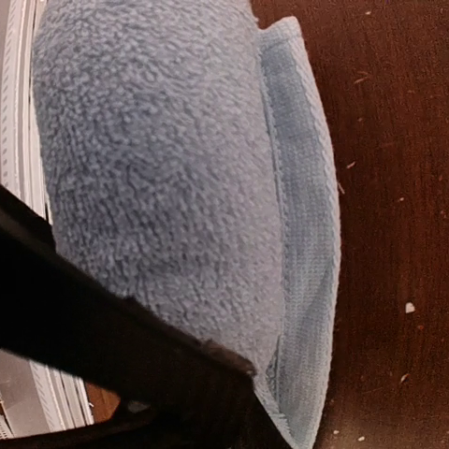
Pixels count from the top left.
<question>What lateral offset do the fingertips have to make up to be aligned with the light blue towel at pixel (x=179, y=195)?</question>
<answer>Left by 0.1 in</answer>
<question>What's the z-distance of the light blue towel at pixel (x=179, y=195) from the camera?
a: 4.1 in
b: 7.5 in
c: 1.2 in
d: 2.3 in</question>
<answer>d: 2.3 in</answer>
<question>Which way in the onboard image, up or down, gets the tool pointing at the light blue towel at pixel (x=179, y=195)?
a: down
b: up</question>
<answer>b: up</answer>
